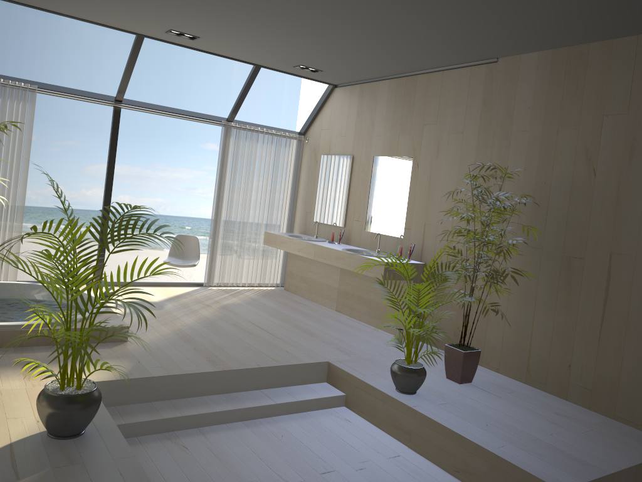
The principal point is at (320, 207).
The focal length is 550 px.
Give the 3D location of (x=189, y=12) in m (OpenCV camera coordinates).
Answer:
(-1.14, -1.68, 4.78)

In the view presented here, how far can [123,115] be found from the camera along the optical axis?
52.7ft

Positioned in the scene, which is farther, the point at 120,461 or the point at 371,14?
the point at 371,14

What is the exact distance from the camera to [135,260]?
274cm

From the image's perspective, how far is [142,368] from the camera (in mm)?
3825

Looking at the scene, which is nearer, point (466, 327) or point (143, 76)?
point (466, 327)

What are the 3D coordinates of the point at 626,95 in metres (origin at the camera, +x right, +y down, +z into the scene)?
(2.23, -0.82, 4.05)

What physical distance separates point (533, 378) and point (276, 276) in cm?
383

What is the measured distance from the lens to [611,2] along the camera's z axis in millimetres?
3495

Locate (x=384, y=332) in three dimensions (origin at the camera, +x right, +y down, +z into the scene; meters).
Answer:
(0.66, 1.29, 5.72)

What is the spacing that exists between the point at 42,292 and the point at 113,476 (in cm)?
340

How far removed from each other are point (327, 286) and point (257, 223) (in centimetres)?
131

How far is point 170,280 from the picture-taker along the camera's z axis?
1689 centimetres

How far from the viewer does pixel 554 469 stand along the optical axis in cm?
303

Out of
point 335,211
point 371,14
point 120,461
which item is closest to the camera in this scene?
point 120,461

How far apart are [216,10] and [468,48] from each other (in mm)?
2182

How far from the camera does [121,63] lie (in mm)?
15947

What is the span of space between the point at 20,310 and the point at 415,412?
137 inches

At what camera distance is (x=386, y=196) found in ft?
20.2

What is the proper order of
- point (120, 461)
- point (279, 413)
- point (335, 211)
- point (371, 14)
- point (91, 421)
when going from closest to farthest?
point (120, 461), point (91, 421), point (279, 413), point (371, 14), point (335, 211)

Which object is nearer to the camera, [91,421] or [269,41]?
[91,421]

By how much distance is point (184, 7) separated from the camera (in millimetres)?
4642

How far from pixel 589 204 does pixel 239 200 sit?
4.20 m
